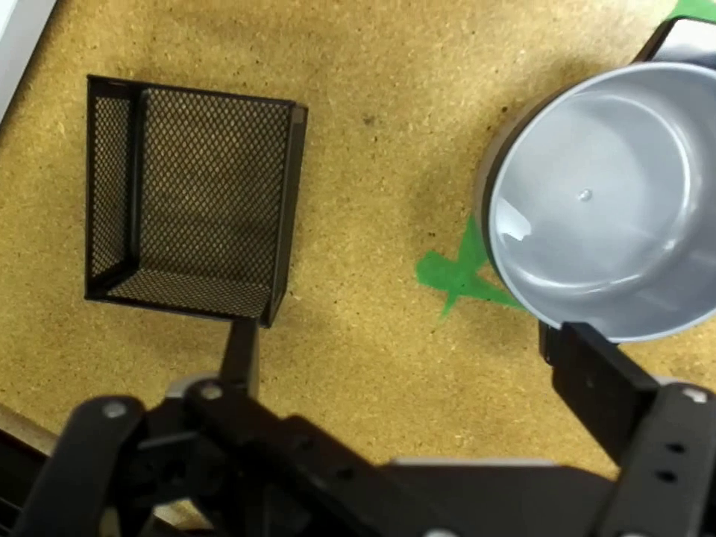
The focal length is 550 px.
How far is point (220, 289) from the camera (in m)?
0.320
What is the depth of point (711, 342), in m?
0.312
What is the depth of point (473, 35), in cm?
28.4
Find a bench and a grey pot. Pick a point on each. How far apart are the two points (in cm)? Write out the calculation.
Bench: at (368, 179), depth ≈ 30.8 cm
Grey pot: at (628, 223), depth ≈ 29.7 cm
Gap in the image plane ≈ 14.2 cm
Depth gap = 30.8 - 29.7 = 1.1 cm
Distance = √(gap in the image plane² + depth gap²) = √(14.2² + 1.1²) = 14.2 cm
